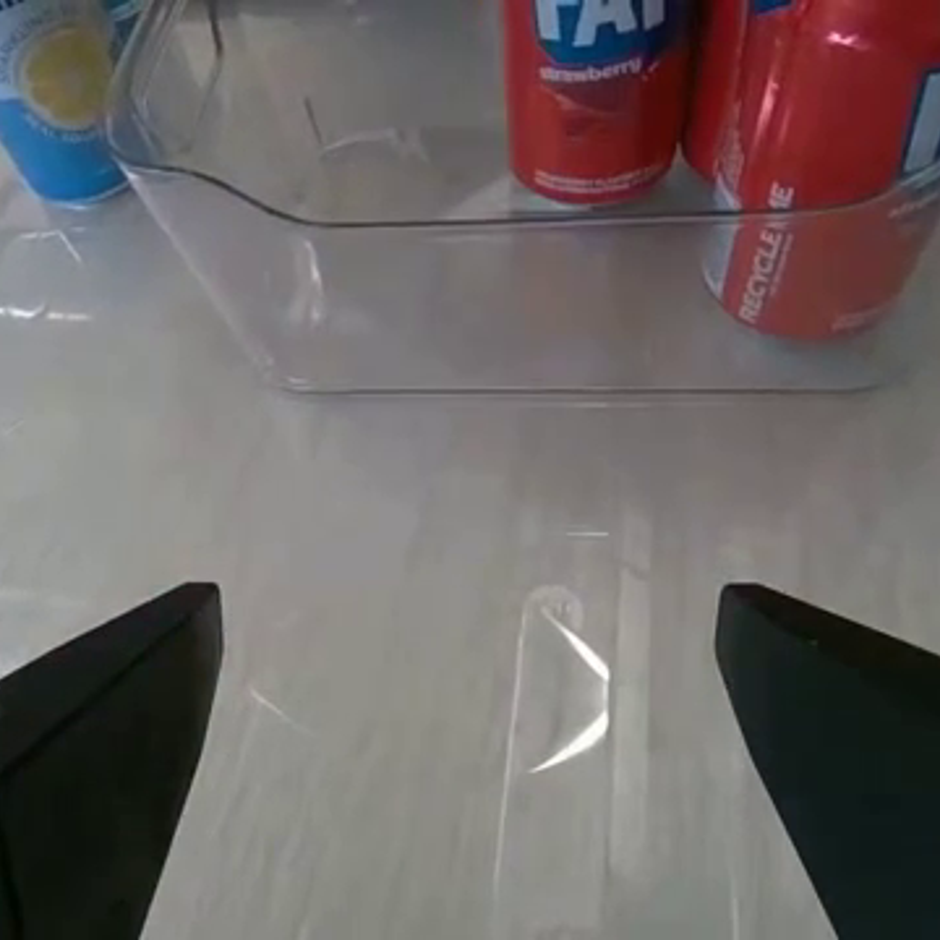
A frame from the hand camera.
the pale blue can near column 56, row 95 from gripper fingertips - 32 cm.
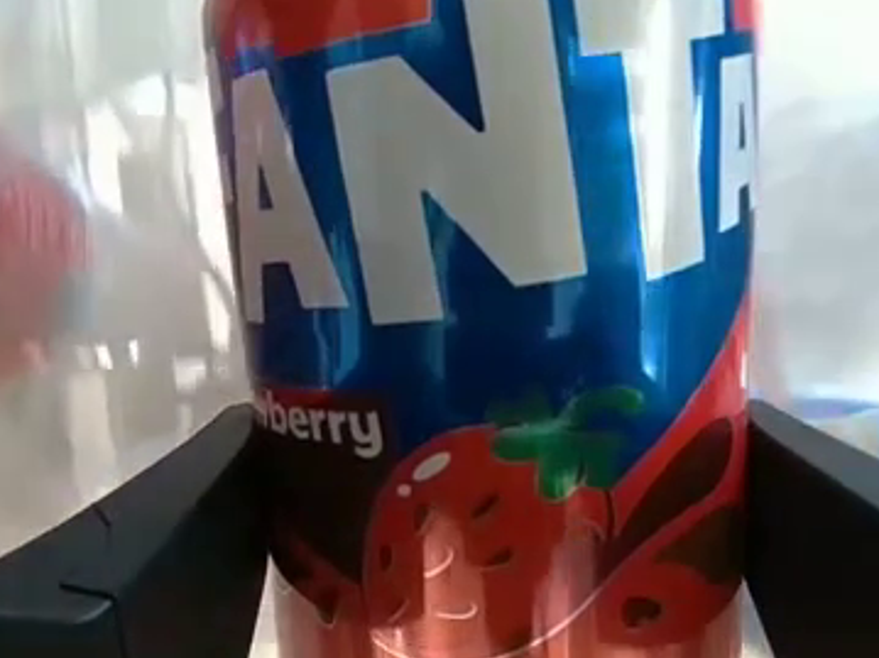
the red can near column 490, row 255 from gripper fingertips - 4 cm.
